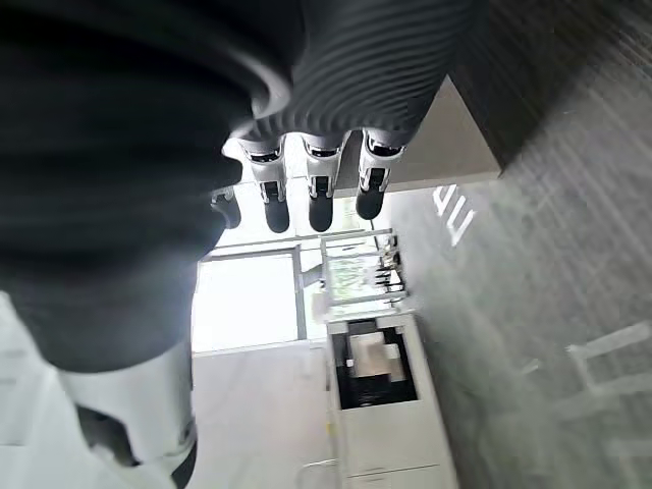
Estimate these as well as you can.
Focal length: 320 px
1. Report the depth value at the spot at x=591, y=199. [millimetres] Tell me briefly.
Maybe 826 mm.
2. How far is the spot at x=113, y=294 from the spot at x=590, y=167, in millimetres? Tell me briefly.
approx 1099 mm
3. camera to the spot at x=590, y=381 distance pls
[millimetres] Tell me briefly.
The camera is 893 mm from the spot at x=590, y=381.
4. How much is the distance from the spot at x=590, y=381 to the spot at x=597, y=16, in millimetres? Tell me briefly.
936 mm
5. From where this photo was taken, how far away is the spot at x=590, y=167, in millimetres? Tell me briefly.
Looks like 816 mm.
6. Need to know the nearer one: the spot at x=597, y=16 or the spot at x=113, y=294. Tell me briefly.
The spot at x=113, y=294 is nearer the lens.
7. Is the spot at x=627, y=56 nearer the camera than the spot at x=79, y=317 is?
no
